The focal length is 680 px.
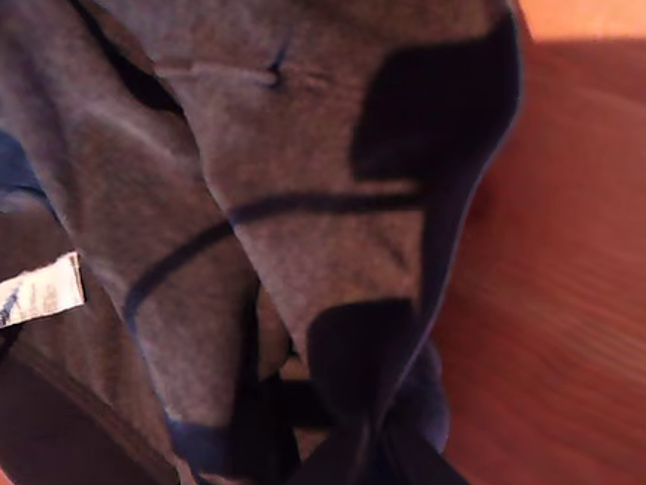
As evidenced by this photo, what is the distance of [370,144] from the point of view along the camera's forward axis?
0.504 ft

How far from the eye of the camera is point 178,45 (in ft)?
0.543

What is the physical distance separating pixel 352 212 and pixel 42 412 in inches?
5.17

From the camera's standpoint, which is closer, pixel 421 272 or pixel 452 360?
pixel 421 272

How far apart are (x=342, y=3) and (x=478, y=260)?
68 millimetres

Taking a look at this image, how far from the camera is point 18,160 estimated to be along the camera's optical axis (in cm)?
20.3

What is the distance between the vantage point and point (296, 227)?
15.3 centimetres

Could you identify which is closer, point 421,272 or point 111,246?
point 421,272

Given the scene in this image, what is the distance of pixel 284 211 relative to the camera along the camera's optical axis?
15.5 centimetres

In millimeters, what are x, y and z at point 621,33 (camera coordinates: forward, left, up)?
(149, -66, 46)

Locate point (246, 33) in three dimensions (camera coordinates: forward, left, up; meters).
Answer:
(0.161, 0.017, 0.048)

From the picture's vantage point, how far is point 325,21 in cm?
15.9

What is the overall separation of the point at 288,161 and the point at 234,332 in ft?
0.140

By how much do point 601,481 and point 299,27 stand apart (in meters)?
0.124

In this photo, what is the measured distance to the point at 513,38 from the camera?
15.3cm

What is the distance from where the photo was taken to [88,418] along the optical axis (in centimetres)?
21.2

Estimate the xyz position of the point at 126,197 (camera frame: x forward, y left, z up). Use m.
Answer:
(0.171, 0.048, 0.011)

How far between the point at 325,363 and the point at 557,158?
7.1cm

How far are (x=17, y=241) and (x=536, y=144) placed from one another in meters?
0.163

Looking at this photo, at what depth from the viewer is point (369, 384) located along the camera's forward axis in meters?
0.131
